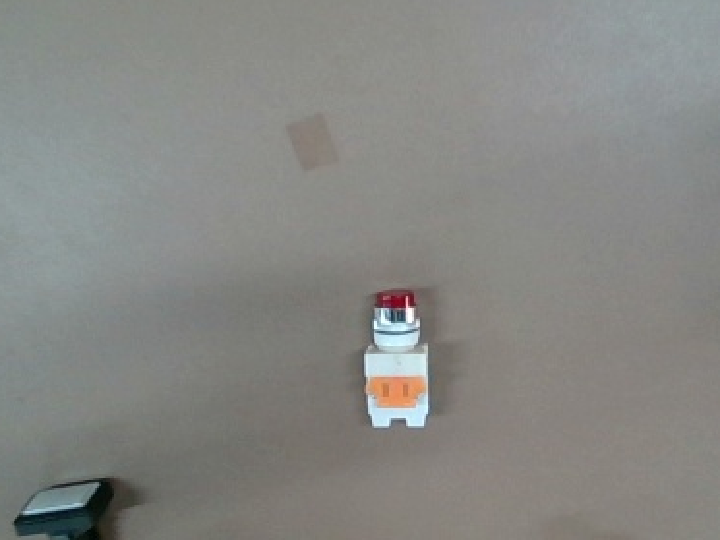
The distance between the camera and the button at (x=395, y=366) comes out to 44.5 cm.
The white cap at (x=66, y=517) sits 48.2 cm from the camera.
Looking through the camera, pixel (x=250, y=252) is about 47.3 cm away.
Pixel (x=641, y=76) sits 42.7 cm from the camera.
